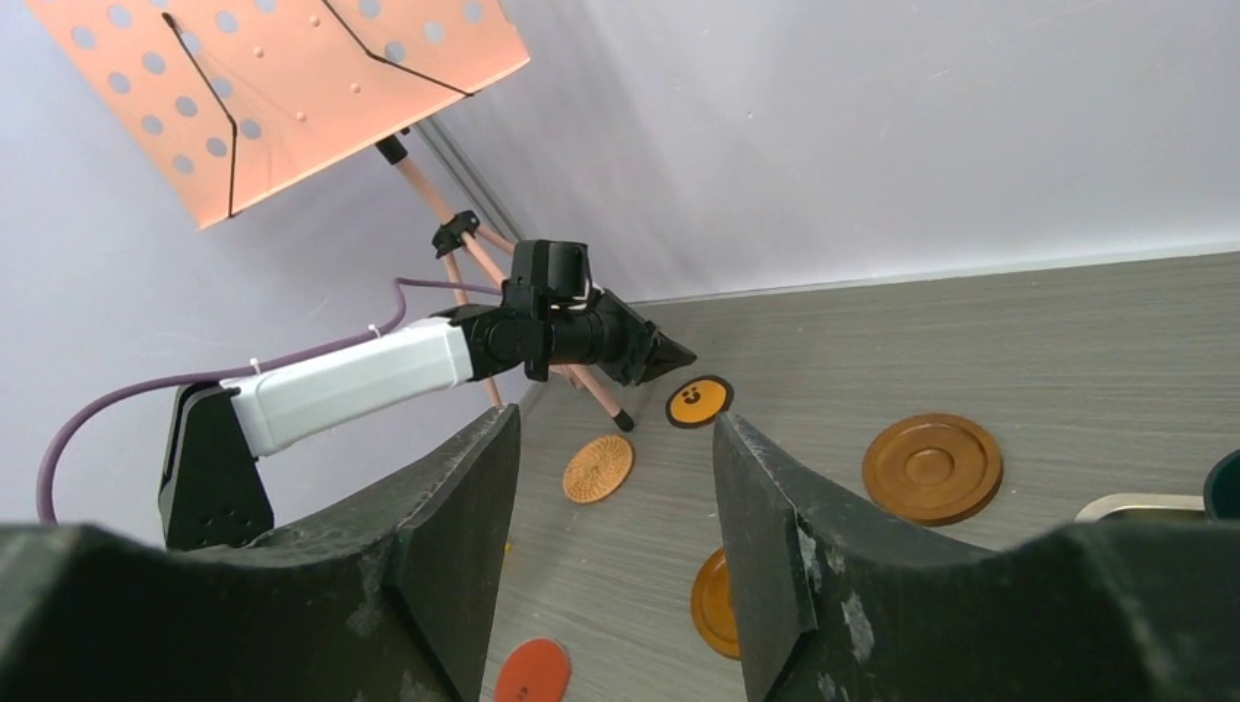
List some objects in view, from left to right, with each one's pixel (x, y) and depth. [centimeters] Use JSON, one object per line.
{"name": "round cork coaster", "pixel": [604, 464], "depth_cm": 76.8}
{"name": "round cork coaster", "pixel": [933, 470], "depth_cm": 53.4}

